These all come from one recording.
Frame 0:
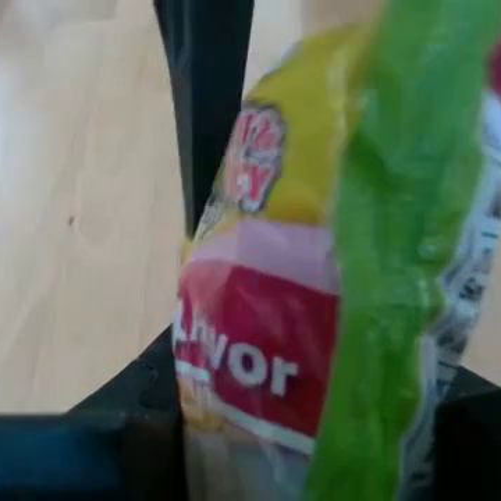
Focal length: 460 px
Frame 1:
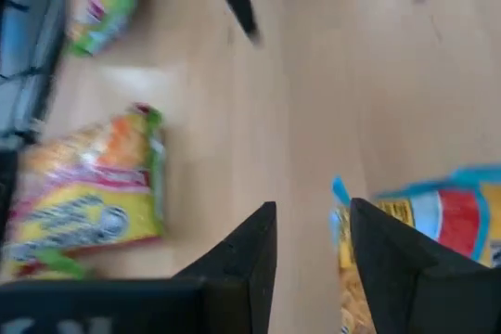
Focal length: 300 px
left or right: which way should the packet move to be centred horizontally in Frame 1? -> right
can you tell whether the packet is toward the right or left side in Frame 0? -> right
